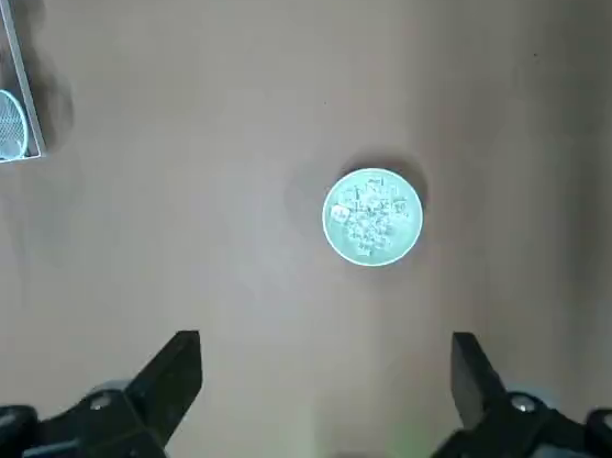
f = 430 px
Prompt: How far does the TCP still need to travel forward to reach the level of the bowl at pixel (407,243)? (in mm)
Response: 437

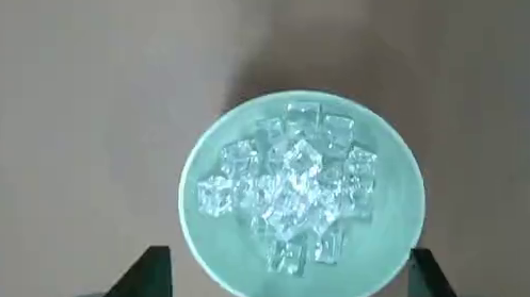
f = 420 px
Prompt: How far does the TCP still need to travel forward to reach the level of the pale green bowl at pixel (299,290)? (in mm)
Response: 99

